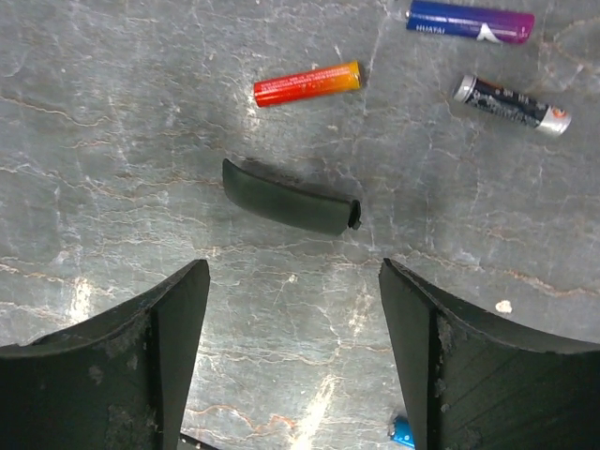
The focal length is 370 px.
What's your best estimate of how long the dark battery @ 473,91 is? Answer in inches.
Somewhere around 1.7 inches.

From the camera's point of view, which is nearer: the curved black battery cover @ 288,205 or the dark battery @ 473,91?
The dark battery is closer.

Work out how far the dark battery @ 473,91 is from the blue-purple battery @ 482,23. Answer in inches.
approx 0.9 inches

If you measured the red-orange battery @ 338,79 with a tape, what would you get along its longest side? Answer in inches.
I'd guess 1.7 inches.

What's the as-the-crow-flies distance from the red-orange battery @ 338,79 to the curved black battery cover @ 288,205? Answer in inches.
It comes to 2.2 inches.

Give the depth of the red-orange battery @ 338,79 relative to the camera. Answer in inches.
I'd say 5.6 inches.

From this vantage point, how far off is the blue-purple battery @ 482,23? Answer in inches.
The blue-purple battery @ 482,23 sits about 5.1 inches away.

